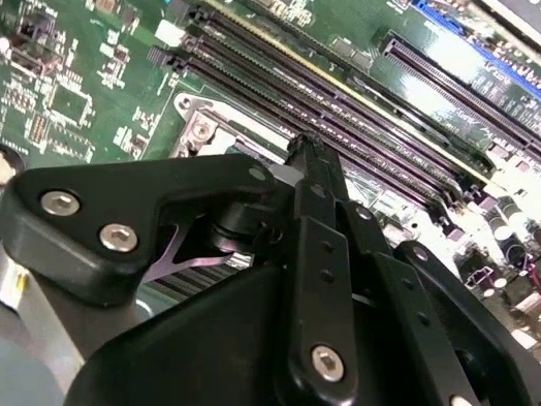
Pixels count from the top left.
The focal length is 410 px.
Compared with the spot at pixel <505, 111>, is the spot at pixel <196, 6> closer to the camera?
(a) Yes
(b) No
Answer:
(a) Yes
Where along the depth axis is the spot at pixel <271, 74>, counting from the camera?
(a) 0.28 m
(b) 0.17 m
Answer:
(b) 0.17 m
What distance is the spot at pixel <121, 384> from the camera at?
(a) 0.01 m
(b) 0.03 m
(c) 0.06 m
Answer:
(c) 0.06 m
